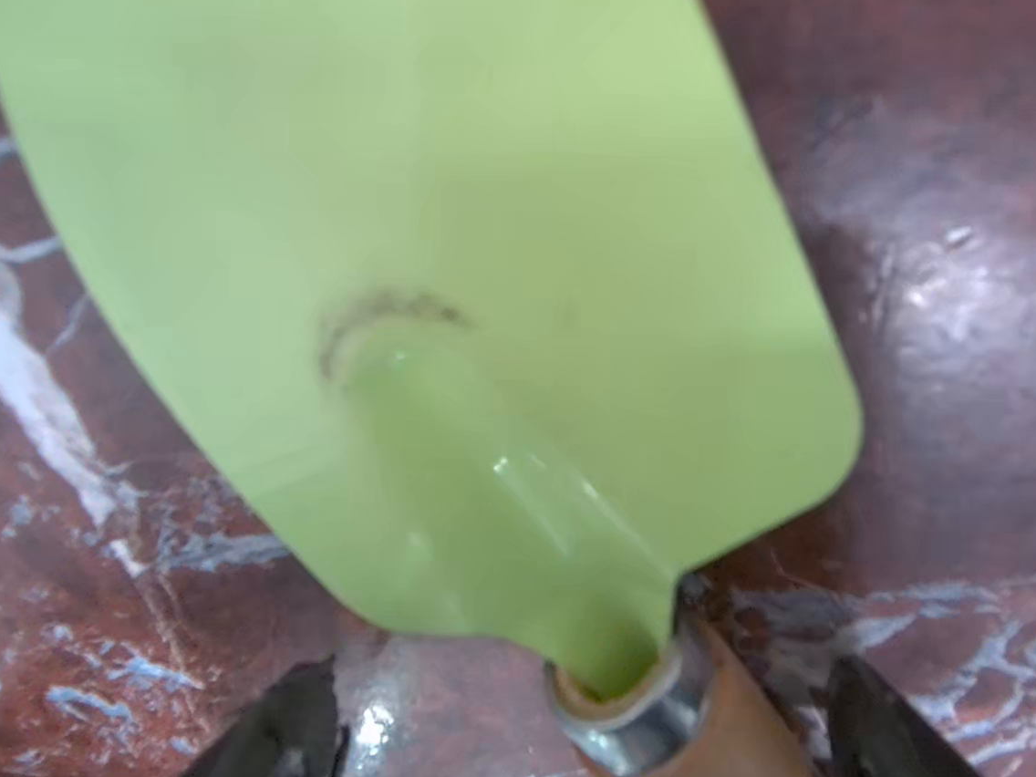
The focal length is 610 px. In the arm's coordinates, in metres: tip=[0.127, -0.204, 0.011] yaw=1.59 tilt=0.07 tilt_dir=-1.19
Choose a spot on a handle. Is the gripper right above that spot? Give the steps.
Handle: pixel (693, 757)
Spot straight below the gripper: (580, 666)
Offset right in the image ≈ 0.015 m
Offset up in the image ≈ 0.008 m, after correcting for the viewing angle (in raw pixels, the point is below the landing spot)
Image right, in the arm's axes = (cos(yaw), sin(yaw)) = (cos(1.59), sin(1.59)) = (-0.019, 1.000)
Image up, in the arm's axes = (-sin(yaw), cos(yaw)) = (-1.000, -0.019)
Move = offset right * image right + offset up * image up = 0.015 * (-0.019, 1.000) + 0.008 * (-1.000, -0.019) = (-0.008, 0.015) m
New position = tip + move = (0.127, -0.204) + (-0.008, 0.015) = (0.119, -0.189) m
Length of the move = sqrt((-0.008)^2 + 0.015^2) = 0.017 m
Lined up (within 0.02 m)? 0.017 < 0.02, so yes
